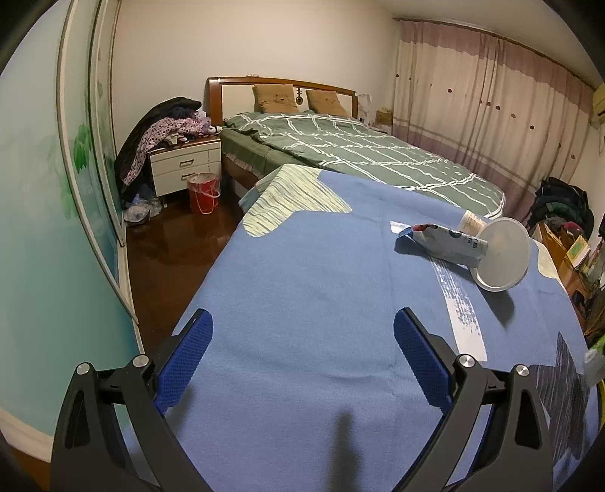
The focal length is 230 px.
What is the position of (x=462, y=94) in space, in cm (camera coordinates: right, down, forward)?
(201.0, -193.0, 186.1)

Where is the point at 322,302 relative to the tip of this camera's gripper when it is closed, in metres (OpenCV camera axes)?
(0.018, 0.009, 0.058)

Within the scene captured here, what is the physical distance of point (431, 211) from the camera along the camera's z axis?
329 mm

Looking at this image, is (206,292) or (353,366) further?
(206,292)

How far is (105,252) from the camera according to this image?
2.806 feet

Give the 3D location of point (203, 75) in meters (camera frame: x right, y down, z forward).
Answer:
(-0.846, -1.526, 1.486)

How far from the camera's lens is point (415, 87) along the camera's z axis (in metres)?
2.311

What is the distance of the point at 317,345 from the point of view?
0.513 feet

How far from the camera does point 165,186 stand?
59.68 inches

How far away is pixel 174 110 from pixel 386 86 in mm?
2925

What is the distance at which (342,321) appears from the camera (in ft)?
0.572

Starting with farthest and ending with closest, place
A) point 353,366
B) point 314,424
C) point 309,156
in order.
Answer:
point 309,156 > point 353,366 > point 314,424

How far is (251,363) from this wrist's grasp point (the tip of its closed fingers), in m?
0.053

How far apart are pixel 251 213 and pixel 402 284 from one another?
0.641 feet

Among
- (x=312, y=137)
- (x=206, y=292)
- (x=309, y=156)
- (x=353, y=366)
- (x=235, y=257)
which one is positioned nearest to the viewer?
(x=353, y=366)

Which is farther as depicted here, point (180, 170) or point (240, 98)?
point (240, 98)

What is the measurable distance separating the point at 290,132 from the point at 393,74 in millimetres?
2374

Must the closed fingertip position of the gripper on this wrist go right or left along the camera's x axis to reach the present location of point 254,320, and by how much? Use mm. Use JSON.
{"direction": "left", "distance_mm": 34}

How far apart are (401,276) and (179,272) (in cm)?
124.2

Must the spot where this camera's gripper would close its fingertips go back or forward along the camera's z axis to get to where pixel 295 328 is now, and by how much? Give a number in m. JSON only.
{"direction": "forward", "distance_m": 0.035}

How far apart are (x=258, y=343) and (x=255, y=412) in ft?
0.168

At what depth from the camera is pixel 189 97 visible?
1538mm

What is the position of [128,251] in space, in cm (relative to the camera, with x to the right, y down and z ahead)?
(-114.3, 1.5, 123.8)

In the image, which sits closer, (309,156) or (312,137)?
(309,156)

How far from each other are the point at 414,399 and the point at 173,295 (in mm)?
1192

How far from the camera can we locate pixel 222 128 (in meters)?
1.713

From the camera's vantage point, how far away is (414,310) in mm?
188
